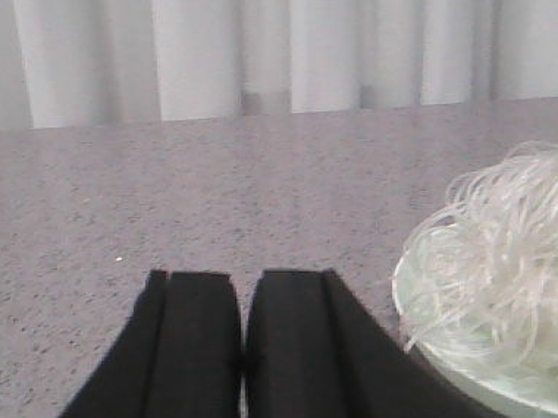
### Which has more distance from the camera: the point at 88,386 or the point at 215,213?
the point at 215,213

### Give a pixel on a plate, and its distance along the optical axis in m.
480,385, 0.32 metres

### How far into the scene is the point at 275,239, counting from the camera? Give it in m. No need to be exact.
0.48 metres

